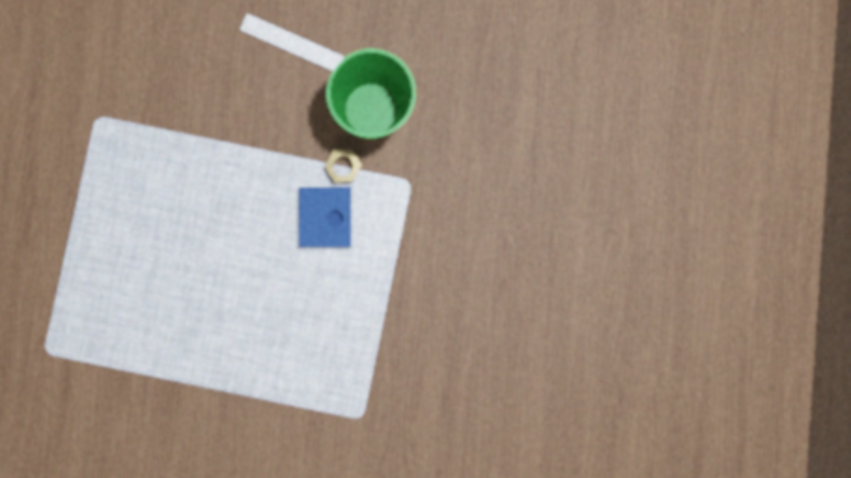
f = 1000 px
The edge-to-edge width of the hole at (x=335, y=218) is 17 millimeters.
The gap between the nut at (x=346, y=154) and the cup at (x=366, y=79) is 16 millimeters.
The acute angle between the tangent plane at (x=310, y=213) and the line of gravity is 90 degrees.
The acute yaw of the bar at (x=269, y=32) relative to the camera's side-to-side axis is 24 degrees.
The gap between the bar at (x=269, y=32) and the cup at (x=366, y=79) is 24 millimeters.
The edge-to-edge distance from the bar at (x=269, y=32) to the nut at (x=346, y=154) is 83 millimeters.
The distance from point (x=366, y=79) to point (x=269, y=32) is 115 millimeters.
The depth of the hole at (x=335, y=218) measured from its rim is 10 millimeters.
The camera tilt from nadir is 4 degrees.
